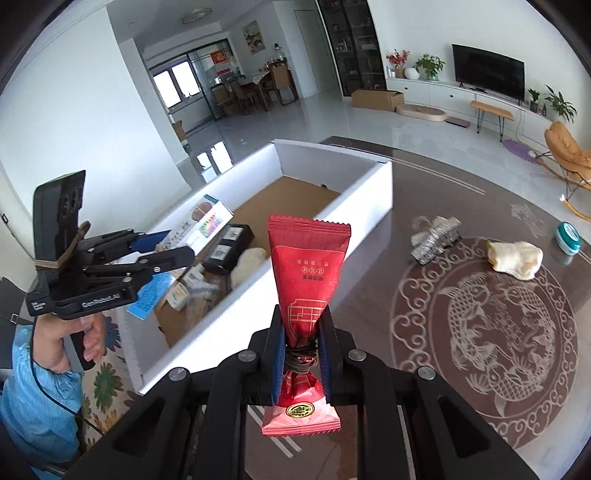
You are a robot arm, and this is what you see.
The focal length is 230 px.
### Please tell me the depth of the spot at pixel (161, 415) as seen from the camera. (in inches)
1.8 in

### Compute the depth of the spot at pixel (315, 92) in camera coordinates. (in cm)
385.2 cm

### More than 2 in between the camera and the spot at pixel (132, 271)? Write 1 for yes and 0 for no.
1

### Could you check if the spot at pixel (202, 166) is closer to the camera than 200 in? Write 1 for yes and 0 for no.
1

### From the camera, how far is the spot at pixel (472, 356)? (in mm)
202 mm

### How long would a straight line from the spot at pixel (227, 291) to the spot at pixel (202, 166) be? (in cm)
274.6 cm

